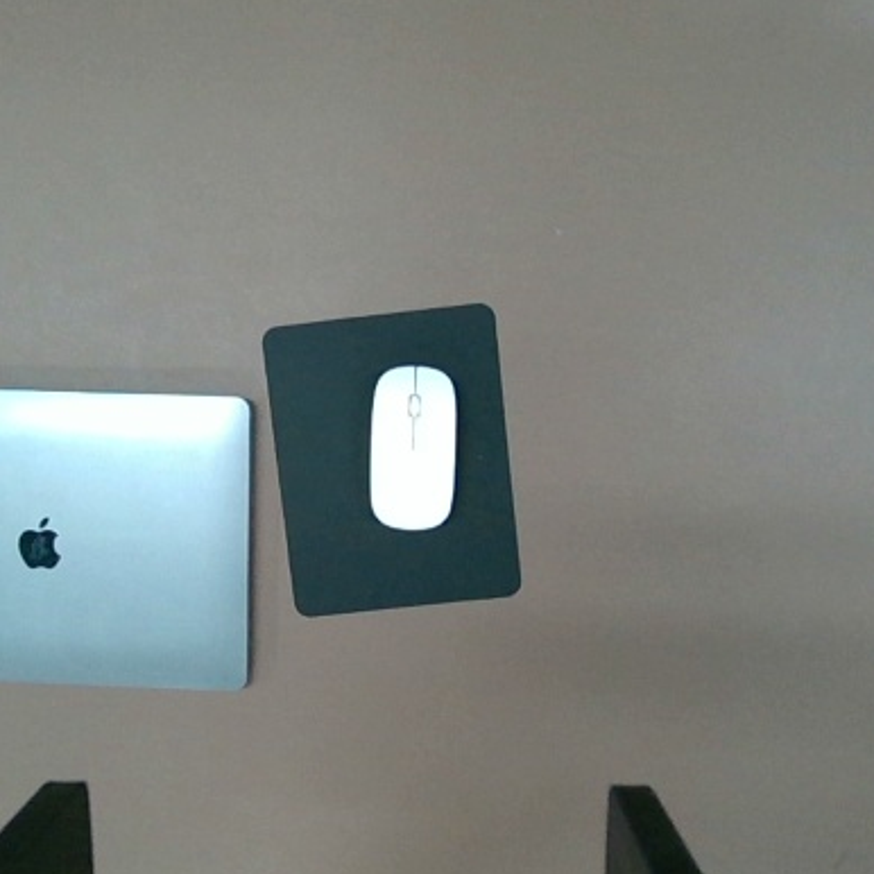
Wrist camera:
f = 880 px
- If the items were listed from top to bottom as they appear in the image, would the mouse come after the silver laptop?
- no
- If the length of the silver laptop is found by multiplying the length of the mouse by some factor, would a factor bigger than 1 be wrong?
- no
- Pulling a string tight with the silver laptop as the anchor and the mouse as the far end, which way does it stretch in the image, left or right?
- right
- Does a tool sliding straight from the silver laptop to the mouse move toward the image's right edge?
- yes
- If the silver laptop and the mouse were moved into a crowded drawer, which would need the smaller clear patch, the silver laptop or the mouse?
- the mouse
